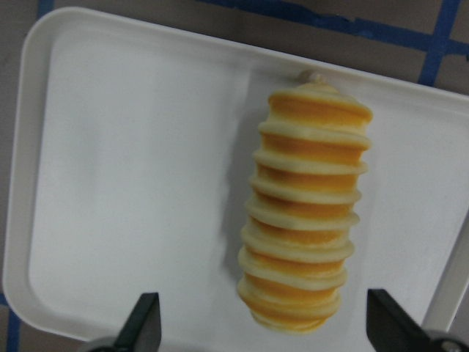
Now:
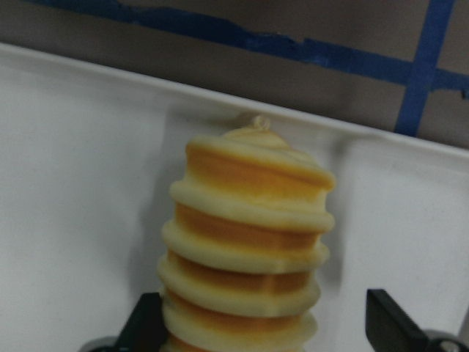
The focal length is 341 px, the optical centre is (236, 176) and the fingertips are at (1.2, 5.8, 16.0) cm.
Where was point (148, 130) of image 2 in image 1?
[238, 85]
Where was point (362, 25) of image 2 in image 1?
[397, 8]
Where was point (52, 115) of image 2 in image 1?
[174, 76]
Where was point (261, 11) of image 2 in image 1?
out of view
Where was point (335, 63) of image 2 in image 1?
[376, 35]
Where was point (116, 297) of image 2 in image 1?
[211, 211]
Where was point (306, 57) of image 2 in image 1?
[356, 31]
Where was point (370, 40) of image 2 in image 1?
[402, 19]
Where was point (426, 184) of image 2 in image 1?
[439, 121]
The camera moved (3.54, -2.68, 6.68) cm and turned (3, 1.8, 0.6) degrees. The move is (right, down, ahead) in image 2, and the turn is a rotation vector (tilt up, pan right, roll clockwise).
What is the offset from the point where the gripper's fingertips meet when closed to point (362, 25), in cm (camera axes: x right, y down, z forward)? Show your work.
Match in image 1: (397, 8)
Lens distortion: small
Without the rotation = (397, 8) rotated by (-3, -1.8, -0.6) degrees = (379, 30)
Shift in x = 379 − 362 = 17 px
Pixels from centre = 379 − 236 = 143 px
Depth = (focal length × move right − pixels from centre × move ahead) ÷ shift = (341 × 3.54 − 143 × 6.68) ÷ 17 = (1207.14 − 955.24) ÷ 17 = 251.9 ÷ 17 = 14.8 cm
Right of the camera = (x − centre x) × depth ÷ focal length = (362 − 236) × 14.8 ÷ 341 = 5.5 cm
Down from the camera = (y − centre y) × depth ÷ focal length = (25 − 176) × 14.8 ÷ 341 = -6.6 cm
Offset = (right, down, depth) − fingertips = (5.5, -6.6, 14.8) − (1.2, 5.8, 16.0) = (4.3, -12.4, -1.2) cm
Between the fingers? no
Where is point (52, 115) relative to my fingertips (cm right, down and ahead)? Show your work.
Match in image 1: (174, 76)
Lens distortion: small
Without the rotation = (174, 76) rotated by (-3, -1.8, -0.6) degrees = (163, 95)
Shift in x = 163 − 52 = 111 px
Pixels from centre = 163 − 236 = -73 px
Depth = (focal length × move right − pixels from centre × move ahead) ÷ shift = (341 × 3.54 − (-73) × 6.68) ÷ 111 = (1207.14 − (-487.64)) ÷ 111 = 1694.78 ÷ 111 = 15.3 cm
Right of the camera = (x − centre x) × depth ÷ focal length = (52 − 236) × 15.3 ÷ 341 = -8.3 cm
Down from the camera = (y − centre y) × depth ÷ focal length = (115 − 176) × 15.3 ÷ 341 = -2.7 cm
Offset = (right, down, depth) − fingertips = (-8.3, -2.7, 15.3) − (1.2, 5.8, 16.0) = (-9.5, -8.5, -0.7) cm
Between the fingers? no
